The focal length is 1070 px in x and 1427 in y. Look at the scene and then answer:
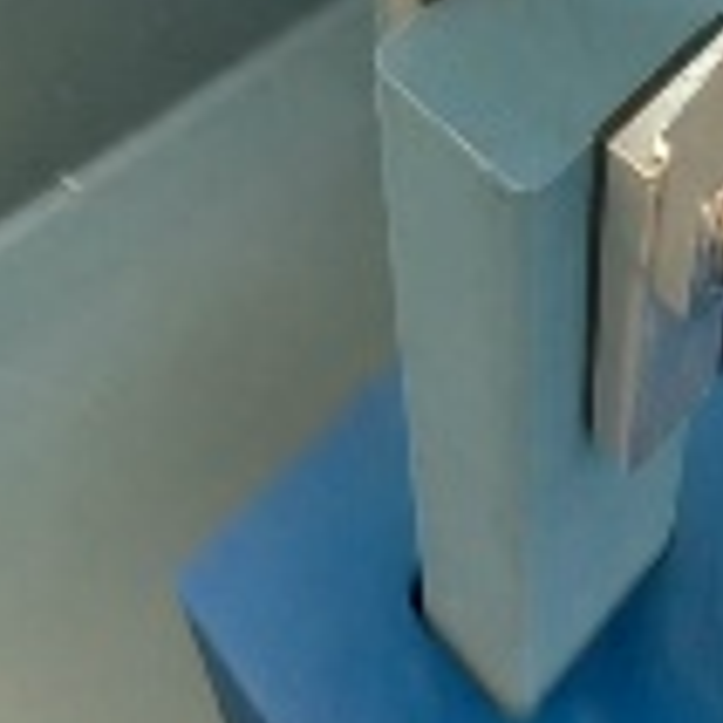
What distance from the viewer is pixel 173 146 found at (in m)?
0.317

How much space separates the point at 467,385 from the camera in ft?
0.445

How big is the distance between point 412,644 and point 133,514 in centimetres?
10.1

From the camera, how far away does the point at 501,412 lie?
0.132 metres

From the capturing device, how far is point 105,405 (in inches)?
10.73

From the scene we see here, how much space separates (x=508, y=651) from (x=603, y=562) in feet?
0.061

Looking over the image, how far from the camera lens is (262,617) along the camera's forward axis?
0.592 feet

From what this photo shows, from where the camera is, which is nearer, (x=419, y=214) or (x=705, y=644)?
(x=419, y=214)

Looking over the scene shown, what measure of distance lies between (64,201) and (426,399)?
19.1 cm

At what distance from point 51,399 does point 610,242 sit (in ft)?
0.615

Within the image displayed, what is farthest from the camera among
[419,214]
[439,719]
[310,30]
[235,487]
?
[310,30]

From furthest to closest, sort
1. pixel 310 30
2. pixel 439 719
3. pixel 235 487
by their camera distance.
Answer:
1. pixel 310 30
2. pixel 235 487
3. pixel 439 719

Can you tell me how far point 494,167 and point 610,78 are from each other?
0.016 m

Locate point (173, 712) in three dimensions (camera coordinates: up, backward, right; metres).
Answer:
(-0.056, -0.228, -0.040)

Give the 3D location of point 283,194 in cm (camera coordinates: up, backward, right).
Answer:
(3.3, -30.3, -2.0)

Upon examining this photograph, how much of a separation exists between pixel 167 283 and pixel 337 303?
4.6cm

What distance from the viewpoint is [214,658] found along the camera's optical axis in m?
0.182

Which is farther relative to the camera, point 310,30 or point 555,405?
point 310,30

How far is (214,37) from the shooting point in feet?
1.067

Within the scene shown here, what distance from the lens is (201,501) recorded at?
25.5 centimetres

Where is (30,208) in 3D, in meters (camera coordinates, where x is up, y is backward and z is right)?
(0.030, -0.310, -0.089)

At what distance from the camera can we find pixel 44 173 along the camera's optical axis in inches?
12.22

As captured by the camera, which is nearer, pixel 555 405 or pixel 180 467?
pixel 555 405
